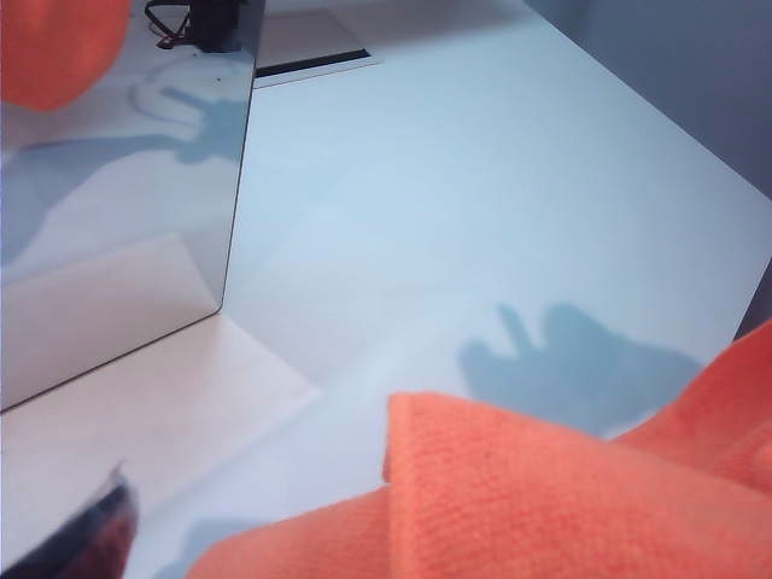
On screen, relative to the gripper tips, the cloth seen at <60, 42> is higher.
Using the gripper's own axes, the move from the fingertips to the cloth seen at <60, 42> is 4 in to the left, 2 in up and 6 in forward.
